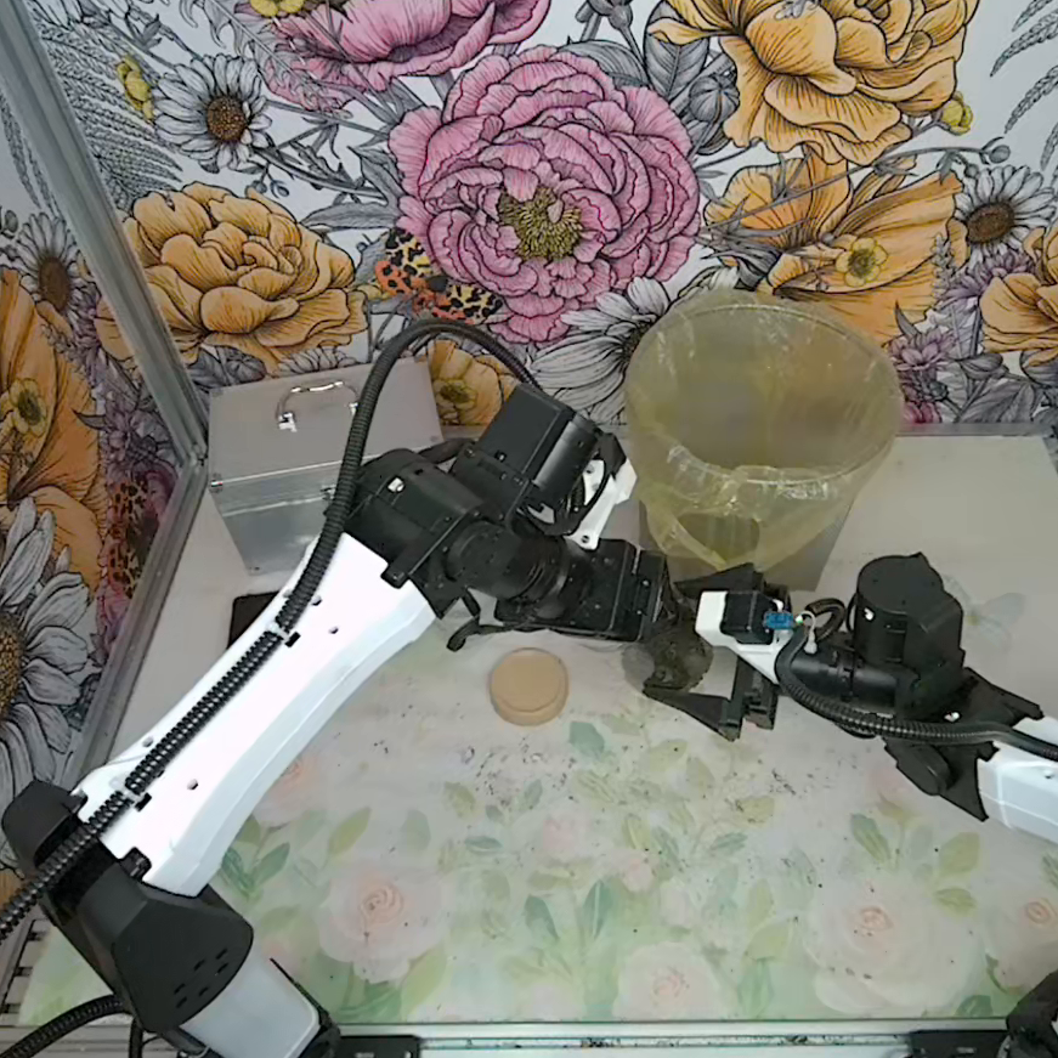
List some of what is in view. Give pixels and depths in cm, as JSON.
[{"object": "loose beige lid", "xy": [527, 685], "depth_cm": 99.6}, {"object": "foil sealed tea jar", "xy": [675, 666], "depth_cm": 75.5}, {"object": "yellow bin liner bag", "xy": [759, 416], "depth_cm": 102.3}]
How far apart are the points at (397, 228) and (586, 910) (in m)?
0.75
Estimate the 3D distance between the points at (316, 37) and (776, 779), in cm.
85.4
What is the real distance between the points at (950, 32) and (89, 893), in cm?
97.5
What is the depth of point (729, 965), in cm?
81.5
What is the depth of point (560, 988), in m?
0.81
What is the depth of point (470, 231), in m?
1.04
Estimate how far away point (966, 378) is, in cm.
122.1
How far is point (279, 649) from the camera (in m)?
0.45
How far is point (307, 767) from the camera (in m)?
0.94
